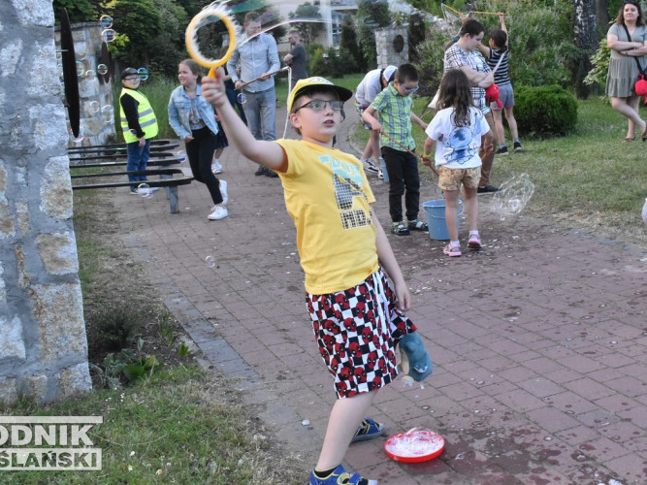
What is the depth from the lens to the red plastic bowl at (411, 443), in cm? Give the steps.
Opposite edges: (384, 445), (444, 445)
Physical span parallel to the image plane ≈ 28.0 cm
Apparent span = 444 - 384 = 60 px
Focal length ≈ 820 px
Depth = focal length · physical span / apparent span = 820 · 28.0 / 60 = 382.7 cm
